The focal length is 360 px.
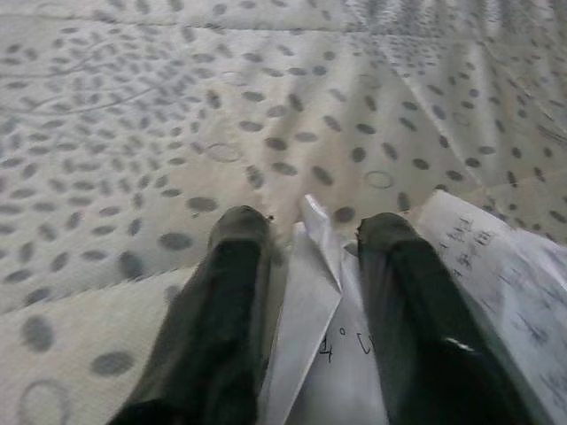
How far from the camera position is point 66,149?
3.94 inches

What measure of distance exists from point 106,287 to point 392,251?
0.218ft

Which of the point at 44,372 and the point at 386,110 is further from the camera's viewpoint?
the point at 386,110

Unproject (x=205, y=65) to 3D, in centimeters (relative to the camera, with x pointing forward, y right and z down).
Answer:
(13.4, -2.9, -5.4)

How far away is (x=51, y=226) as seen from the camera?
0.089 m

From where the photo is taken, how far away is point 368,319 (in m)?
0.088

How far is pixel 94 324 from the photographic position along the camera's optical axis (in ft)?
0.264

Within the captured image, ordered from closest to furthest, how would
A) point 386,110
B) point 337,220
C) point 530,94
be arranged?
point 337,220
point 386,110
point 530,94

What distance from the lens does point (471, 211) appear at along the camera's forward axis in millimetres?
125

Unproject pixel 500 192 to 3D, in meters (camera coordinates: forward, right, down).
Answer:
(0.152, 0.093, -0.007)

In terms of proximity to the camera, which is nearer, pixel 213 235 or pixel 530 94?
pixel 213 235

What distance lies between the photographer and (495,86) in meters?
0.202

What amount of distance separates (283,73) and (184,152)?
0.198 ft

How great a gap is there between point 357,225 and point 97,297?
0.076m

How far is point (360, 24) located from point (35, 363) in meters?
0.195

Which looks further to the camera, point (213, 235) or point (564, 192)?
point (564, 192)

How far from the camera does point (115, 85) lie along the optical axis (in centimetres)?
11.7

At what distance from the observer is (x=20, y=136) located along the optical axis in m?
0.098

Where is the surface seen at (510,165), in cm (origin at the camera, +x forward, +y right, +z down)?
(16.5, 10.5, -2.1)

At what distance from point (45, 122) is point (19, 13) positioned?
0.156 ft

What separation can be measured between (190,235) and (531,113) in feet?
0.658

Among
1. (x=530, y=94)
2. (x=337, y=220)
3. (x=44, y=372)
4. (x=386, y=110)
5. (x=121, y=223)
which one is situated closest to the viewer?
(x=44, y=372)

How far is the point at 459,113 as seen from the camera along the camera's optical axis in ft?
0.569
